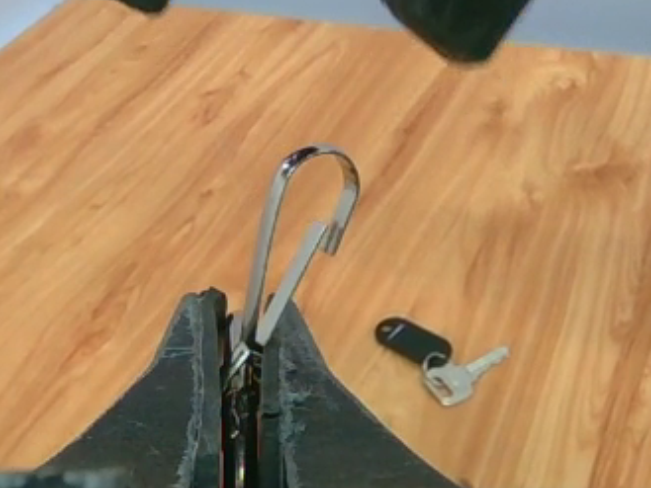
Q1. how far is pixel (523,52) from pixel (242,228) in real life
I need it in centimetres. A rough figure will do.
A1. 30

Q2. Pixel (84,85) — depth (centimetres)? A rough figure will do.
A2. 76

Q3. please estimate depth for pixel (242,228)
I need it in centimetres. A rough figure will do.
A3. 59

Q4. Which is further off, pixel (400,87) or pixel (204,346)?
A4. pixel (400,87)

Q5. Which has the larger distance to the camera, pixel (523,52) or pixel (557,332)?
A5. pixel (523,52)

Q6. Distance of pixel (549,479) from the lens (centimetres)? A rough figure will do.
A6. 42

